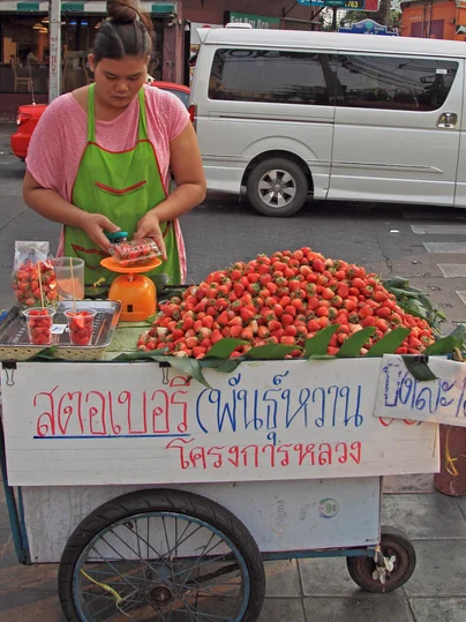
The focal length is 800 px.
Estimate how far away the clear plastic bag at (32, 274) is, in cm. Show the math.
Edge pixels: (33, 241), (36, 307)
Real size ≈ 23.7 cm
Size in the image = √((36 - 33)² + (307 - 241)²) = 66 px
Depth = focal length · real size / size in the image = 800 · 23.7 / 66 = 287.3 cm
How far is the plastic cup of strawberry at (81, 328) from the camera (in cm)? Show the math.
Edge pixels: (80, 310), (80, 346)
Real size ≈ 11.1 cm
Size in the image = 346 - 310 = 36 px
Depth = focal length · real size / size in the image = 800 · 11.1 / 36 = 246.7 cm
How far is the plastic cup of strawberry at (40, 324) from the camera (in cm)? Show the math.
Edge pixels: (40, 307), (40, 345)
Real size ≈ 11.8 cm
Size in the image = 345 - 307 = 38 px
Depth = focal length · real size / size in the image = 800 · 11.8 / 38 = 248.4 cm
